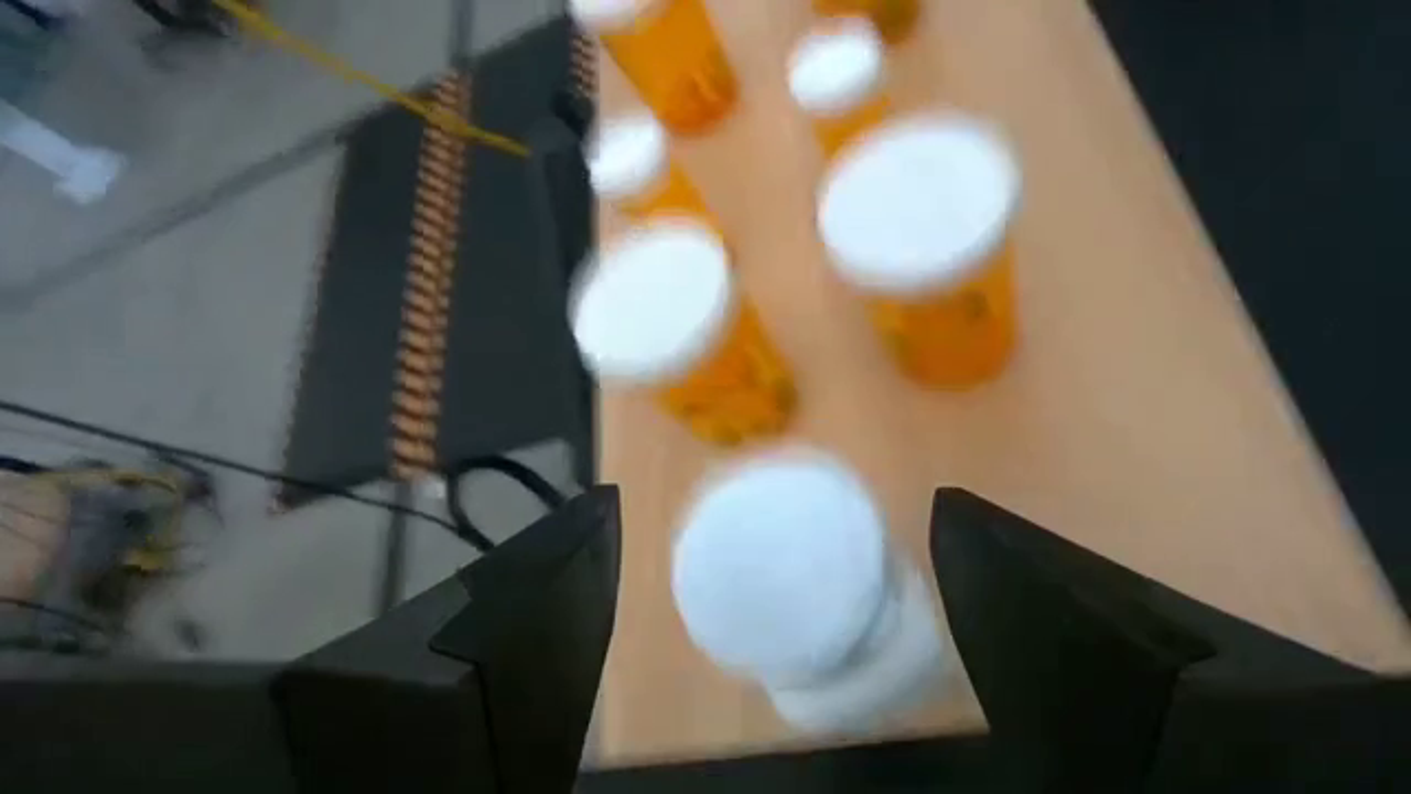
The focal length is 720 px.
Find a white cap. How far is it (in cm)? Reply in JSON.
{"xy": [918, 195], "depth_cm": 16.5}
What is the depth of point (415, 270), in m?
2.073
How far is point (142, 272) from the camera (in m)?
2.865
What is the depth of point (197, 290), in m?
2.610
